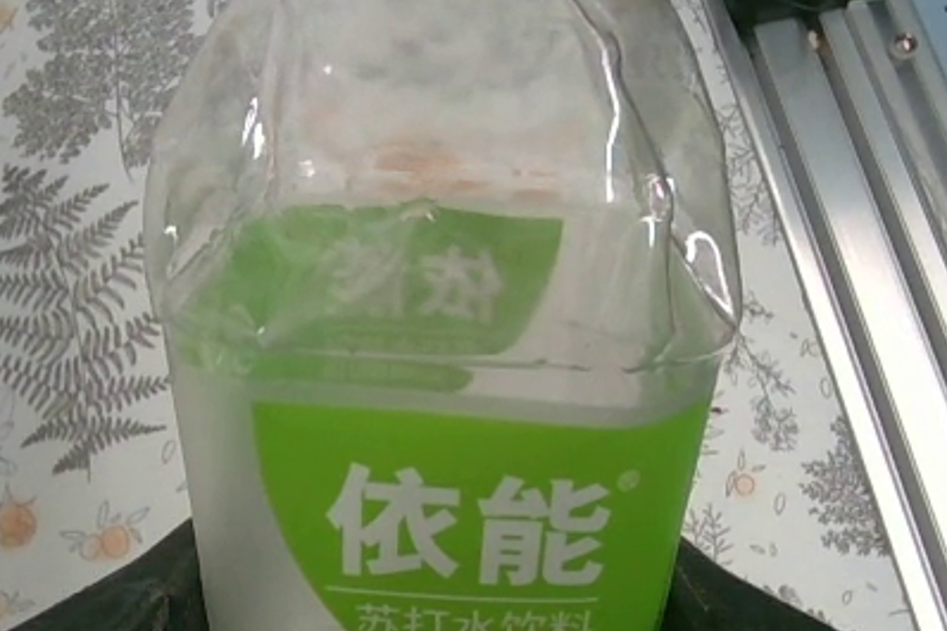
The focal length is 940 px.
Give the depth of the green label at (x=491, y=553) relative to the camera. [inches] Roughly 3.5 inches.
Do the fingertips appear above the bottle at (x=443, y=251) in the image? No.
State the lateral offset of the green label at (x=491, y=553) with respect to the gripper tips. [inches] Right: 0.2 inches.
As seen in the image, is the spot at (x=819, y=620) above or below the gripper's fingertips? Below.
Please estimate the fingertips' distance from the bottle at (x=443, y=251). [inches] Roughly 2.8 inches.
